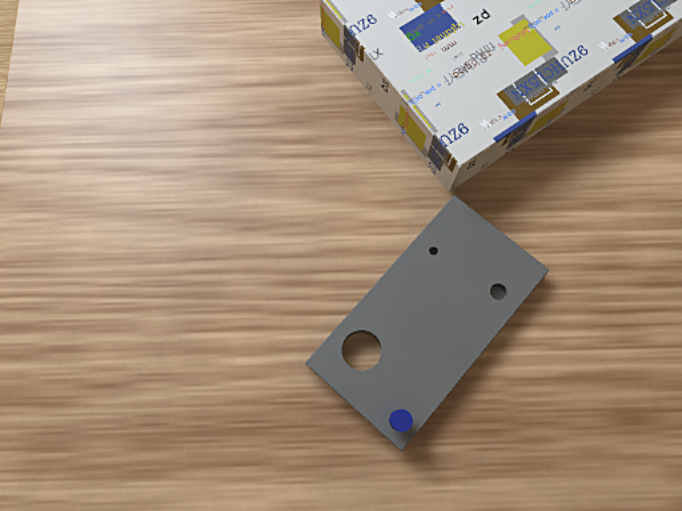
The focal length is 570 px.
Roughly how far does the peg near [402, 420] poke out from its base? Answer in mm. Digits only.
13
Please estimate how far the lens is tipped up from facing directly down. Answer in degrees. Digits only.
16
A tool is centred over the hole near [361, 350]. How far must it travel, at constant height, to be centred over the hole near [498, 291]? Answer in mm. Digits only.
78
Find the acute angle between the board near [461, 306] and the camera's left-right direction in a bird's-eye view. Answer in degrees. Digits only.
49
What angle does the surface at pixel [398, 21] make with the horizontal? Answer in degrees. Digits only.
0
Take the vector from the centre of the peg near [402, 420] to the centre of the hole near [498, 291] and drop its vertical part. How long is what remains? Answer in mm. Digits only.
84
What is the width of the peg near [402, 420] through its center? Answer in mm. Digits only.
10
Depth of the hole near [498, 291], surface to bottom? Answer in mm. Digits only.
6
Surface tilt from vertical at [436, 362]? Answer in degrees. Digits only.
90
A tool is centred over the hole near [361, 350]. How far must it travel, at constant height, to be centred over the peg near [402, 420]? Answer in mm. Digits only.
39
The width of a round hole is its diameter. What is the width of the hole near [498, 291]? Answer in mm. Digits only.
9
